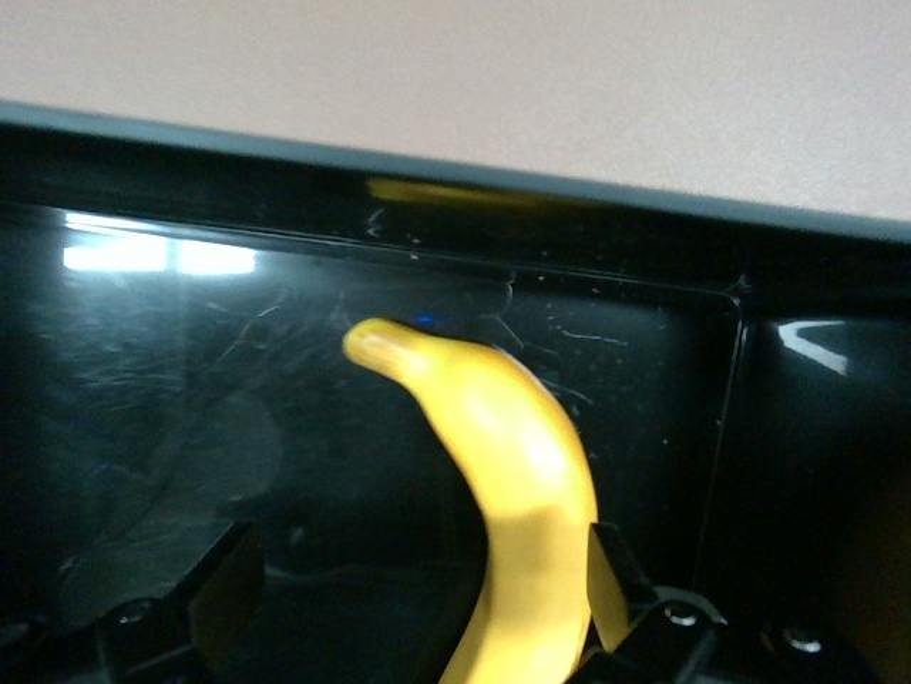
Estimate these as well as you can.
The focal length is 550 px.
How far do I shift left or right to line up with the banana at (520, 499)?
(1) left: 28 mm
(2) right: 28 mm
(2) right: 28 mm
